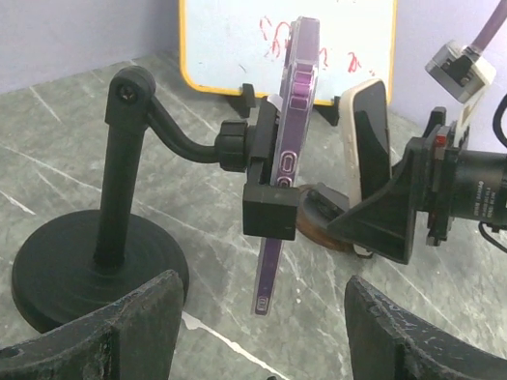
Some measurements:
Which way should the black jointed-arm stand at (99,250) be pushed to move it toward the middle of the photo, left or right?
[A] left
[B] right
[B] right
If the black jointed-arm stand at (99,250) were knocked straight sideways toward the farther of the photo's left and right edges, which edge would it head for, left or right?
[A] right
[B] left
[A] right
